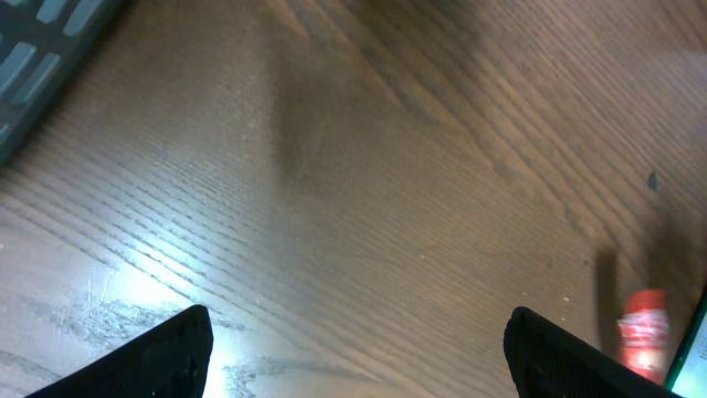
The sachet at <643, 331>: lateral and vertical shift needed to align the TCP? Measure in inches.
10.8 to the right, 7.4 down
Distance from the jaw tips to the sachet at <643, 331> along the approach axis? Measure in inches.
7.0
